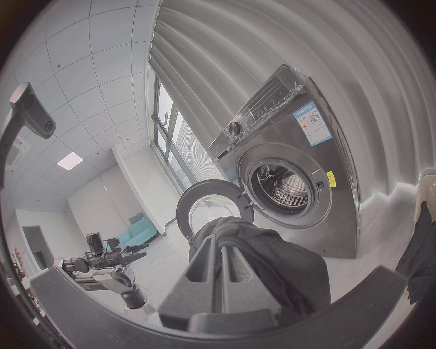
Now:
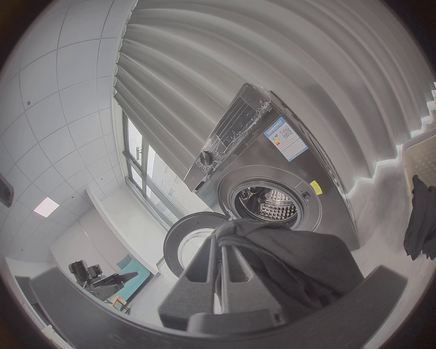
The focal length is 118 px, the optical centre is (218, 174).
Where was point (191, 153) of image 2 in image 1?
[219, 124]
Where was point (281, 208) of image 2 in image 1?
[294, 197]
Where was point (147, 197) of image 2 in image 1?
[168, 162]
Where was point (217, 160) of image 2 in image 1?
[244, 132]
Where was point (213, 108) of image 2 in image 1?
[248, 83]
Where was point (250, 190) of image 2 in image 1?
[269, 171]
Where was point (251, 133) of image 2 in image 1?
[280, 111]
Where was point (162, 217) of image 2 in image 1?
[179, 184]
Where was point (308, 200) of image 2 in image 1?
[321, 190]
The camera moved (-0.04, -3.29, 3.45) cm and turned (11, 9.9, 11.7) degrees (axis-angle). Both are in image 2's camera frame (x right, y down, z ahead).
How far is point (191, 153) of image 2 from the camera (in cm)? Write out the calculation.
Same point in image 1: (219, 124)
Lens distortion: small
Corrected for the turn = (219, 124) rotated by (-11, -9.9, -11.7) degrees = (191, 151)
Shift in y = 151 - 153 = -2 px, too small to triangulate
Depth by eye ≈ 106.5 cm
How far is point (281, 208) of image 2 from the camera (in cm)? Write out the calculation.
Same point in image 1: (294, 197)
Lens distortion: too large to triangulate
Depth by eye ≈ 59.0 cm
